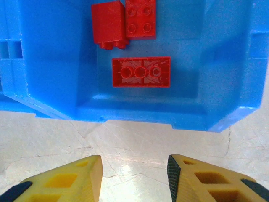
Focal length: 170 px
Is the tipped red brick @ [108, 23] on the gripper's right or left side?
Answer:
Left
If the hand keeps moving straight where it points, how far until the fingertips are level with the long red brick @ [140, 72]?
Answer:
Approximately 11.0 centimeters
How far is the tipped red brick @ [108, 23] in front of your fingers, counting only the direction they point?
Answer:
Approximately 12.1 centimeters
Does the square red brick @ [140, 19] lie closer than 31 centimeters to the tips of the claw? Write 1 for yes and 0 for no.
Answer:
1
